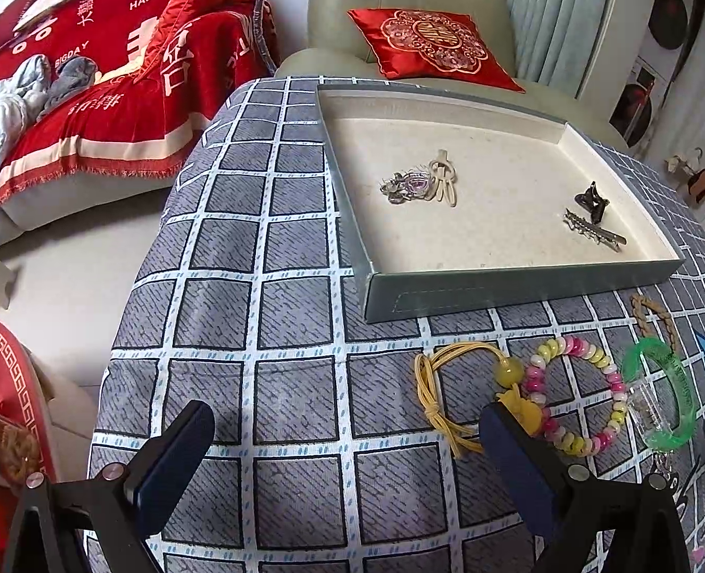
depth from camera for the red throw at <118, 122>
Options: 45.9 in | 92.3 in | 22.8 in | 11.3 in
22.8 in
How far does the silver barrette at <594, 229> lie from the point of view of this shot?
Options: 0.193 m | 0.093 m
0.193 m
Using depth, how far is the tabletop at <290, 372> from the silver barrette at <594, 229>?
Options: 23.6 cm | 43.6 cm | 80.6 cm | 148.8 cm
23.6 cm
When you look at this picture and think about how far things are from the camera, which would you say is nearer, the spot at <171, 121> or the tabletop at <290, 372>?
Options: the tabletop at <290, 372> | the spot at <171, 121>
the tabletop at <290, 372>
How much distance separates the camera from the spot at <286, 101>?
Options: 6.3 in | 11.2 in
11.2 in
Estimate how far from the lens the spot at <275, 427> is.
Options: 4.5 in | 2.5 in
4.5 in
